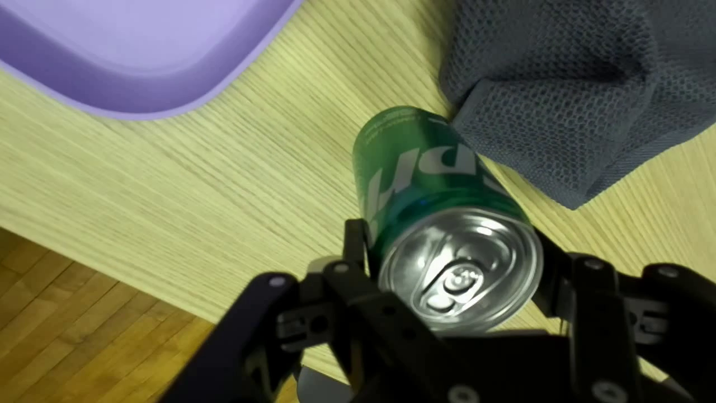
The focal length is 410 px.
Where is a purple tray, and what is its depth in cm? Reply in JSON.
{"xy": [132, 59], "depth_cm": 22.6}
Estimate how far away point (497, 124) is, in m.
0.274
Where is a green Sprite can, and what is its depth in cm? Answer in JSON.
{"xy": [456, 248], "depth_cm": 13.6}
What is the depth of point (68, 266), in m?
1.119
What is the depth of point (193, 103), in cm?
21.5
